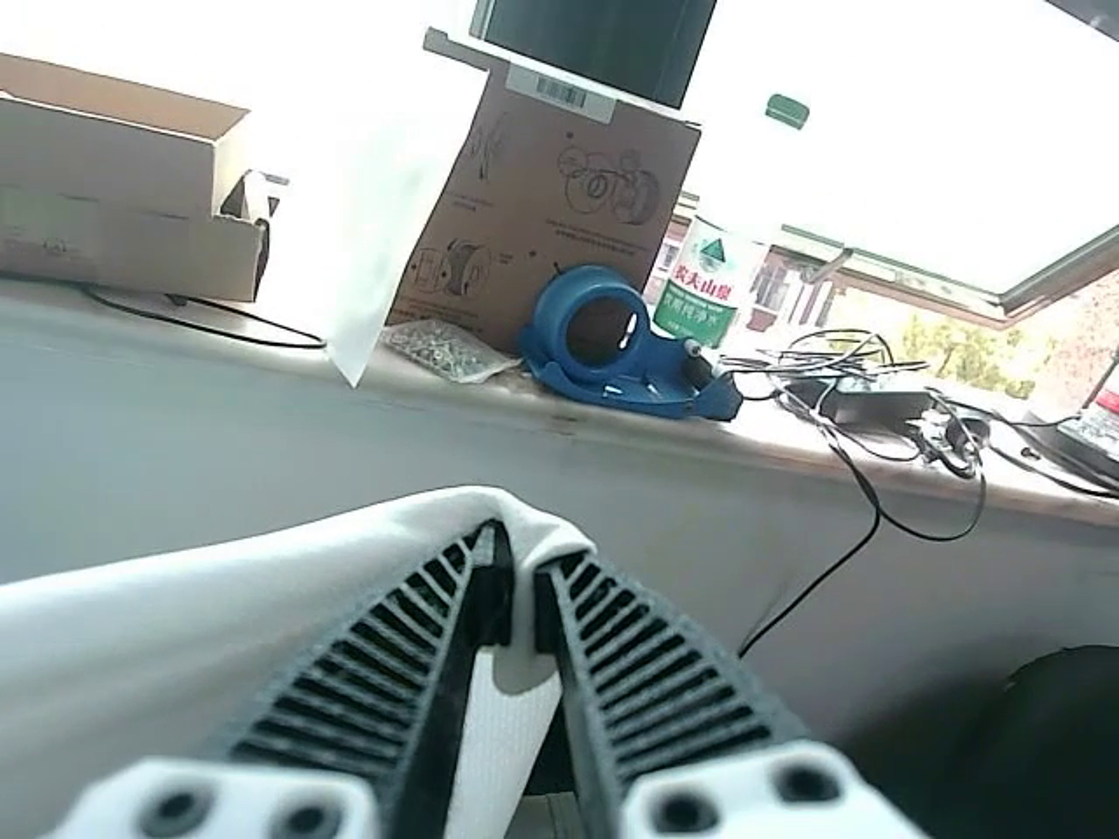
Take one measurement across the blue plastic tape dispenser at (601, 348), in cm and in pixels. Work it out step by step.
Real span ≈ 14.3 cm
Endpoints: (541, 295), (681, 418)
Span in the image = √((681 − 541)² + (418 − 295)²) = 186 px
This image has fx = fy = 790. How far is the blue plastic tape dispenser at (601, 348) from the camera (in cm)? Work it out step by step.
Depth = focal length × real span / span in the image = 790 × 14.3 / 186 = 60.7 cm
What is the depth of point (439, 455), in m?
0.555
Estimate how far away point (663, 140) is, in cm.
55.8
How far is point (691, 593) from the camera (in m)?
0.689
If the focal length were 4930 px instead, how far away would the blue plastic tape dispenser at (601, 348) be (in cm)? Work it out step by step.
Depth = focal length × real span / span in the image = 4930 × 14.3 / 186 = 379.0 cm
